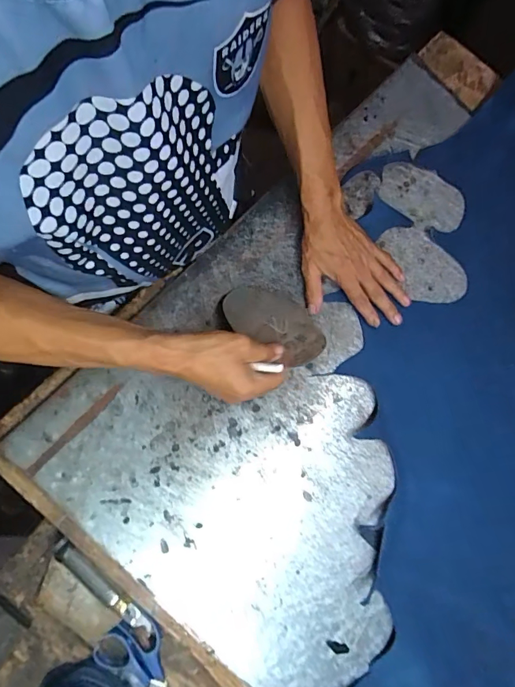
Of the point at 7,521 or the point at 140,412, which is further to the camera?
the point at 7,521

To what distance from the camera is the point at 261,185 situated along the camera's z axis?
0.641 metres

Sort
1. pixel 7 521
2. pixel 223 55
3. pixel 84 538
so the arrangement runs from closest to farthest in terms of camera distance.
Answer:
pixel 223 55 < pixel 84 538 < pixel 7 521

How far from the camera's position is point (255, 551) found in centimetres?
49.7

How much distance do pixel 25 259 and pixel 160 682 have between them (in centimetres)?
48.4

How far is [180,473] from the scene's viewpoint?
498 mm

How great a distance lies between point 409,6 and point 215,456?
1375mm

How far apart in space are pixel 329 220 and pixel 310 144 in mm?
89

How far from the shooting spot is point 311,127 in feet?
1.526

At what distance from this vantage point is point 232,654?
0.473 metres

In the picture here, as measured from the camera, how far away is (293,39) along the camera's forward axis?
1.388ft

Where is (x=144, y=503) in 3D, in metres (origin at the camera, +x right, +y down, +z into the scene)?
(-0.131, 0.186, 0.487)

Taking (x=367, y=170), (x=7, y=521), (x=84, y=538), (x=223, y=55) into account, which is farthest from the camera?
(x=7, y=521)

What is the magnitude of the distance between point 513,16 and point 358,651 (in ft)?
4.848

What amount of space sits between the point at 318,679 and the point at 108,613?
25.1 centimetres

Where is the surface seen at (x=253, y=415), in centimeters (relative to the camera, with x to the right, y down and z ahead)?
(-0.5, 8.9, 51.9)

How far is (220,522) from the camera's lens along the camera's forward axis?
497 millimetres

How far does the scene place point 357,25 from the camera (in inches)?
49.36

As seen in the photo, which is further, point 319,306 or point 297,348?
point 319,306

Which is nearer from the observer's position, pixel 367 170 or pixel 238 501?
pixel 238 501

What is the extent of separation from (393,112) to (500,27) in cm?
85.4

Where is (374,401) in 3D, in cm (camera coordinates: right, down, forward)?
(14.8, 7.3, 53.0)

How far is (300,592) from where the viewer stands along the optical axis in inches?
19.48
